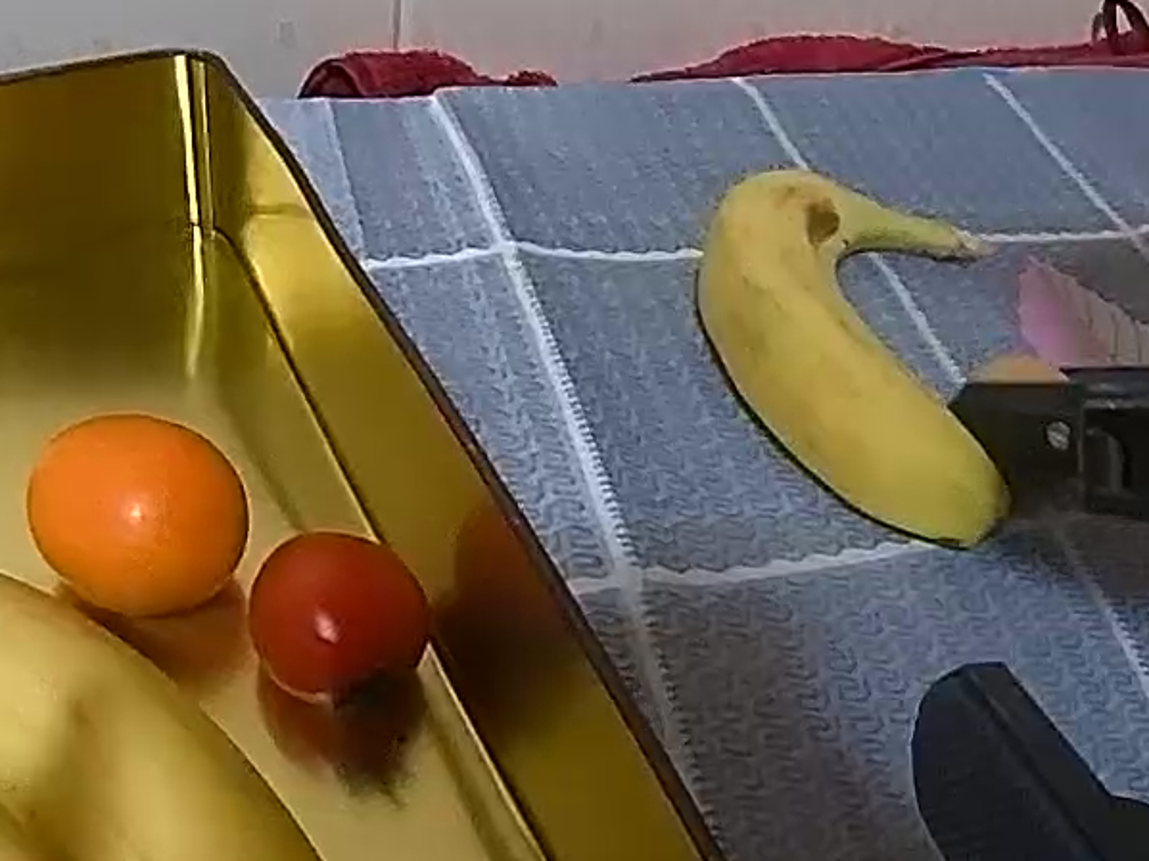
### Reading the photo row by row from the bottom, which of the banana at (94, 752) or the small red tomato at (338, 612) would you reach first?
The banana.

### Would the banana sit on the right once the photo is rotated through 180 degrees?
Yes.

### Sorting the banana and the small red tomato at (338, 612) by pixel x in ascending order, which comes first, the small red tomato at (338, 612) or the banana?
The banana.

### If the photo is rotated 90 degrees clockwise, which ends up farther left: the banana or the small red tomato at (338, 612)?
The banana.

